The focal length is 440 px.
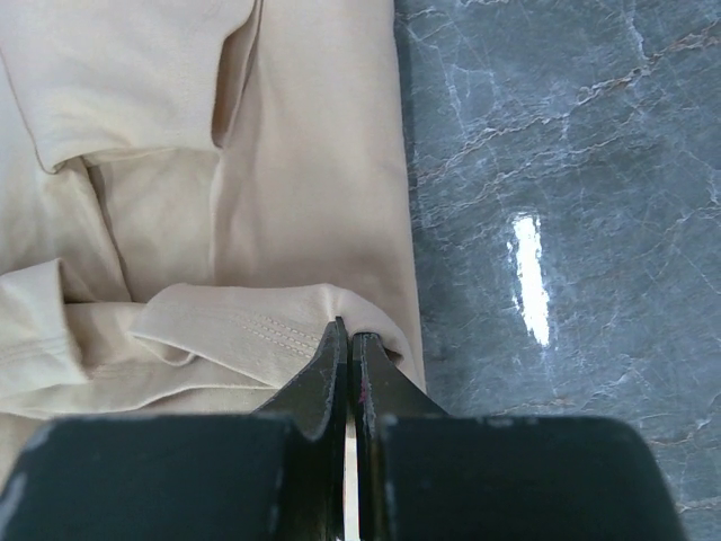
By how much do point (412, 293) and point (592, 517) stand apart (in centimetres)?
15.9

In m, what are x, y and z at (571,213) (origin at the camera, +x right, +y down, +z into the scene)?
(0.089, -0.024, 0.182)

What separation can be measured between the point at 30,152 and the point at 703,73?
0.292 m

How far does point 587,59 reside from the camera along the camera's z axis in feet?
0.555

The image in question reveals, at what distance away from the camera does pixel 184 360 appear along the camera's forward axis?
183mm

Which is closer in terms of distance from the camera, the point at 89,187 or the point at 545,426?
the point at 545,426

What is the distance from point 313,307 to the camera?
0.527ft

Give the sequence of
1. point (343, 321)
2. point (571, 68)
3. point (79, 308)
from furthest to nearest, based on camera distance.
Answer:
point (79, 308)
point (571, 68)
point (343, 321)

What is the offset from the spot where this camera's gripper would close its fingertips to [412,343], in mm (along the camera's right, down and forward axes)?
(25, 10, 40)

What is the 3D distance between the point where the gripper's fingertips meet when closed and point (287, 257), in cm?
6.3

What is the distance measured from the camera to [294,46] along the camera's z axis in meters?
0.180

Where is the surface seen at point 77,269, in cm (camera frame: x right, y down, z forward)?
(-13.8, -0.1, 21.4)

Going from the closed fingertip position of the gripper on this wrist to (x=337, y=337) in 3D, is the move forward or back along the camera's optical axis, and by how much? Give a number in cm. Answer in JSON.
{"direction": "back", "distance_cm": 2.4}

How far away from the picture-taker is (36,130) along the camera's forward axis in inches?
7.69

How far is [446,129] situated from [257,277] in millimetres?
106

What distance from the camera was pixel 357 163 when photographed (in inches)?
7.17

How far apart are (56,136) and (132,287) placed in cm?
7.6

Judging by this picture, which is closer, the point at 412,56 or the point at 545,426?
the point at 545,426

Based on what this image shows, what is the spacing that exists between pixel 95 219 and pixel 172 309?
0.071 meters

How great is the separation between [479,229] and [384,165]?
0.050 meters

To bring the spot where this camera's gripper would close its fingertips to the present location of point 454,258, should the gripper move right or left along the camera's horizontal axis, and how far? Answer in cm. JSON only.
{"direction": "right", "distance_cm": 4.5}

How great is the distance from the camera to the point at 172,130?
0.586 ft

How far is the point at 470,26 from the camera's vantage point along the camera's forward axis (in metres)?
0.175

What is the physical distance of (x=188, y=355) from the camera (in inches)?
7.18

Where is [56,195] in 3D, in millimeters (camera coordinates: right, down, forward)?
(-143, -36, 206)

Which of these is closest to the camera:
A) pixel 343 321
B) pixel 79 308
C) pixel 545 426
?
pixel 545 426
